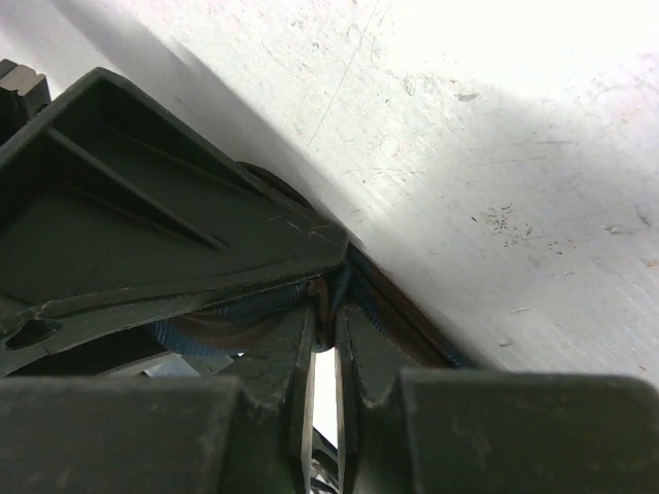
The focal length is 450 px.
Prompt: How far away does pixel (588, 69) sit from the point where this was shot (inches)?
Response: 2.7 inches, roughly.

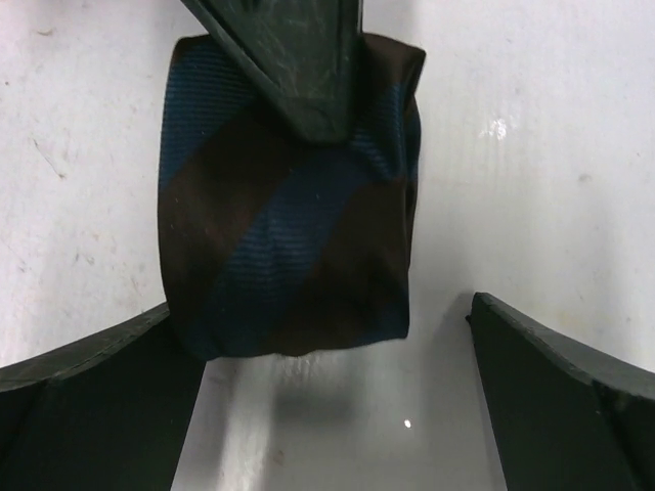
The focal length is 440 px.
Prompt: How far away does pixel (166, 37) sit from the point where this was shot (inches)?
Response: 7.3 inches, roughly.

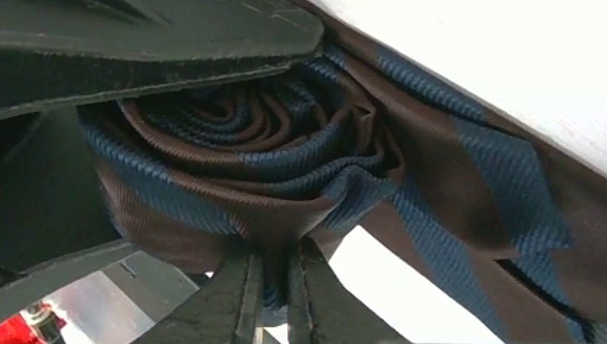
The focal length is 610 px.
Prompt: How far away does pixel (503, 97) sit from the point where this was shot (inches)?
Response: 4.9 inches, roughly.

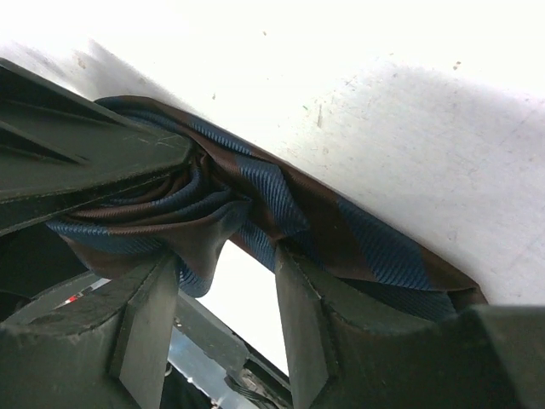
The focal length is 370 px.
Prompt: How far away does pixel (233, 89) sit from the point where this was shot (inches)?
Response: 4.4 inches, roughly.

